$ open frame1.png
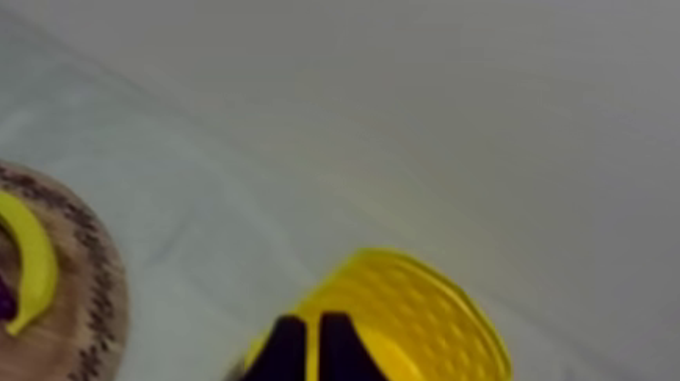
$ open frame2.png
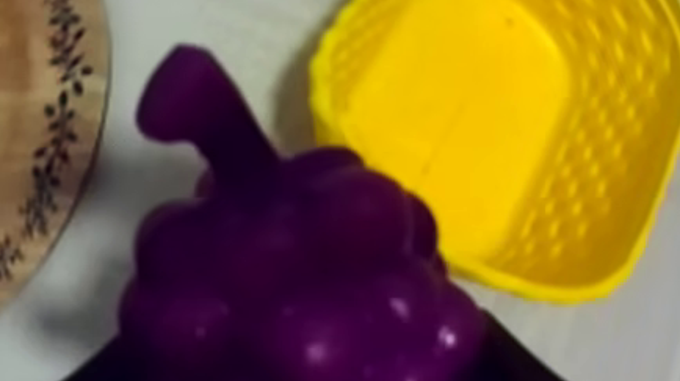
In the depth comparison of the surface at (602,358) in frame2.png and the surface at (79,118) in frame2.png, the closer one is the surface at (79,118) in frame2.png.
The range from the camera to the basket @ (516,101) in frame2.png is 35.0 cm.
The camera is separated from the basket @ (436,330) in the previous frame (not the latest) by 55.1 cm.
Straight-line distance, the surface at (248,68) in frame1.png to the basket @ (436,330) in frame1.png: 32.0 cm.
